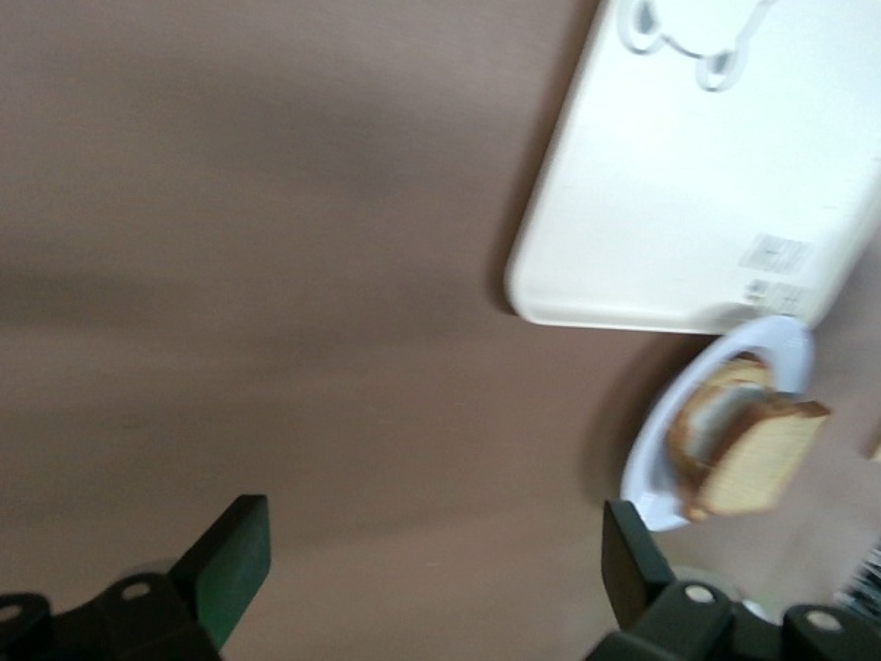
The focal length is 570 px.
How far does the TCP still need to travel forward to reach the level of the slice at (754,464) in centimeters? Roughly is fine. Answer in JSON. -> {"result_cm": 29}
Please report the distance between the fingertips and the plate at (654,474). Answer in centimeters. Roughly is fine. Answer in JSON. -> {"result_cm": 37}
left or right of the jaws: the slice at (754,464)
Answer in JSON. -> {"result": "right"}
